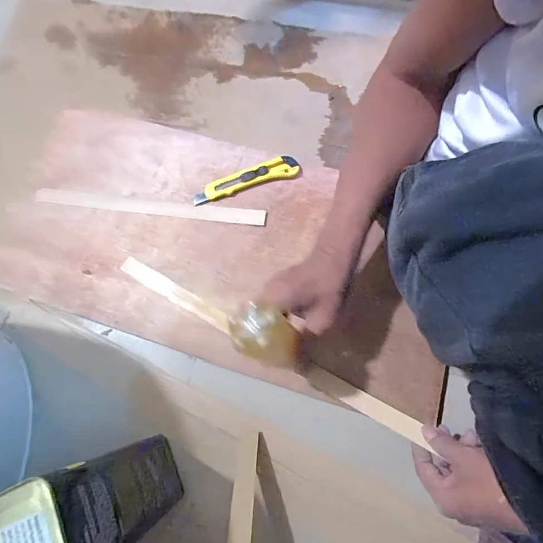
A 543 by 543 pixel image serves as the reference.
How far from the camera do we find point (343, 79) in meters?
0.623

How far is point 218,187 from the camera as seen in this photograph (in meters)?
0.547

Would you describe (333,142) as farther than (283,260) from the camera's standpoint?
Yes

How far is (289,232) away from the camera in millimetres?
526

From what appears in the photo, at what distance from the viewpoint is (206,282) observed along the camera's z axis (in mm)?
507

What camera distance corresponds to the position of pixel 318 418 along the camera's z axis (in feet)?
1.579

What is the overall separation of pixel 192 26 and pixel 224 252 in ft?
1.471

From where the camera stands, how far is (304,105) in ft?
2.019

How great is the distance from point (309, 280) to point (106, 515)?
26.6cm

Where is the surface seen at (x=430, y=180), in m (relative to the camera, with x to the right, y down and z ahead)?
(0.113, -0.064, 0.259)

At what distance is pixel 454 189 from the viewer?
9.56 inches

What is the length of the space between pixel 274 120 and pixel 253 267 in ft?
0.871

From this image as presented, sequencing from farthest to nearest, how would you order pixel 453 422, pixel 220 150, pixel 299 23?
pixel 299 23, pixel 220 150, pixel 453 422

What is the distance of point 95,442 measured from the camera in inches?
18.42

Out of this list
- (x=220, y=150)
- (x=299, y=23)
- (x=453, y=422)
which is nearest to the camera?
(x=453, y=422)

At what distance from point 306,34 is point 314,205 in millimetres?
346

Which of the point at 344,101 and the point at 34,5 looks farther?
the point at 34,5

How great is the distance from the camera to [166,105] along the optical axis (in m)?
0.631

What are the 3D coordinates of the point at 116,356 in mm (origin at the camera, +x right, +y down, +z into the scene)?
(-211, 116, 499)

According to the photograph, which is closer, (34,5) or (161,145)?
(161,145)

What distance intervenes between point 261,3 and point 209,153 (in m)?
0.351

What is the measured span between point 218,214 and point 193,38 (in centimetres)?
36.1

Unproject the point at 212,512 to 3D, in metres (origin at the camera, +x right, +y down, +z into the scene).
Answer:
(-0.072, 0.296, 0.450)
